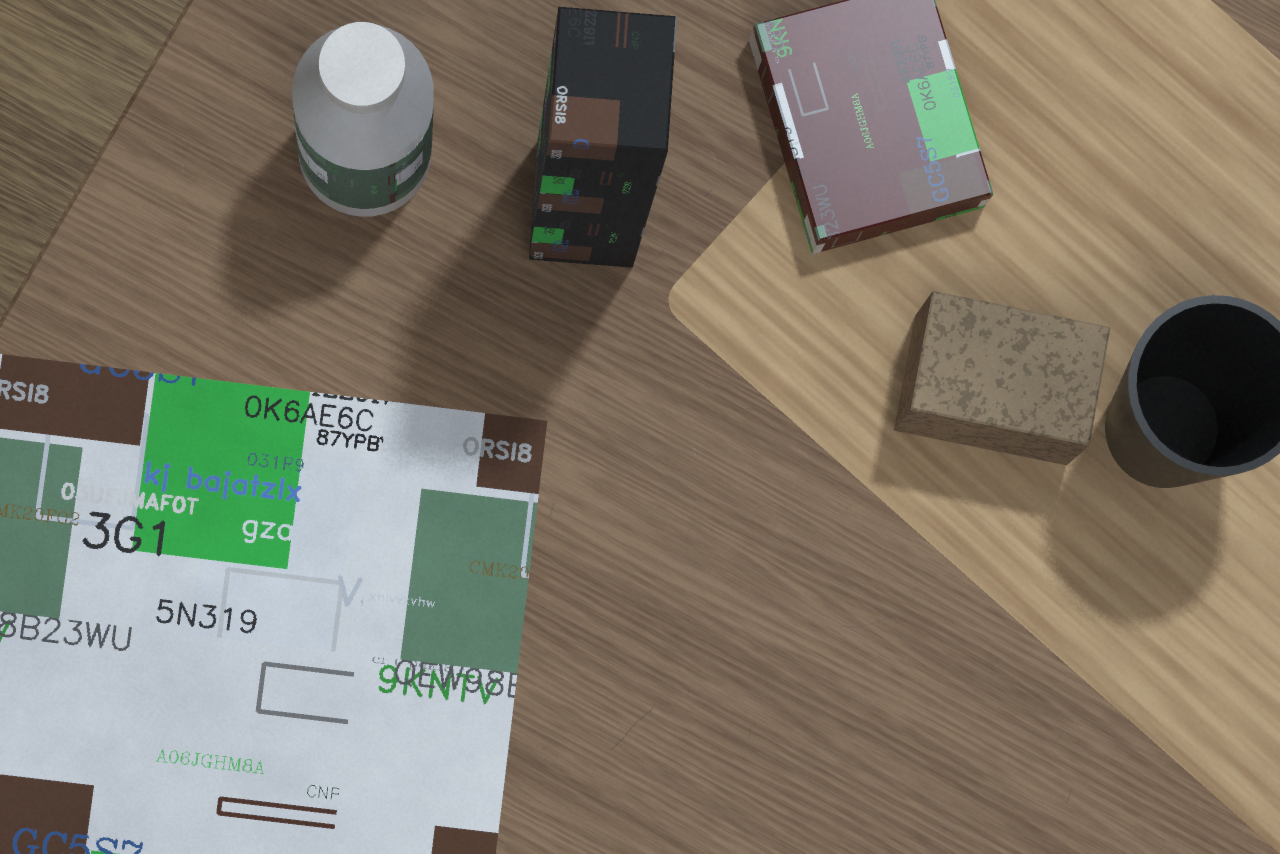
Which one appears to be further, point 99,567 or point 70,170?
point 70,170

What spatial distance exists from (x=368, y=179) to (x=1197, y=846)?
401mm

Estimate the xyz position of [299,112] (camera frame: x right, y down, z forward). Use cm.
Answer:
(-12.2, -11.3, 147.2)

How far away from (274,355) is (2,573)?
13.1 centimetres

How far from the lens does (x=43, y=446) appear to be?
1.55 meters

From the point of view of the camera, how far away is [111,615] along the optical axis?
1543 mm

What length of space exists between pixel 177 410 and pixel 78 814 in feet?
0.51

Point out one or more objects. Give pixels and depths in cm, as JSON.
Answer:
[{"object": "cup", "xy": [1199, 394], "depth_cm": 157.6}, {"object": "bottle", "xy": [363, 118], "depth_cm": 145.2}]

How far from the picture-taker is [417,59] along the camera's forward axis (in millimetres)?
1473

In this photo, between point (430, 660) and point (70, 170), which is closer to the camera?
point (430, 660)

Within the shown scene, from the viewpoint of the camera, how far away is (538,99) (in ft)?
5.19

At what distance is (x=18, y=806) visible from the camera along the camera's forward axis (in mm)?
1530

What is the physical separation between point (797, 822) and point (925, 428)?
0.16 m

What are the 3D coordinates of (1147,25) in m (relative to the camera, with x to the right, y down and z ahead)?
(0.198, -0.156, 1.601)

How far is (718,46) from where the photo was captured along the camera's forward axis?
62.58 inches

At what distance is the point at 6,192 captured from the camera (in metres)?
2.23

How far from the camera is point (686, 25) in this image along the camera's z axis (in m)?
1.59
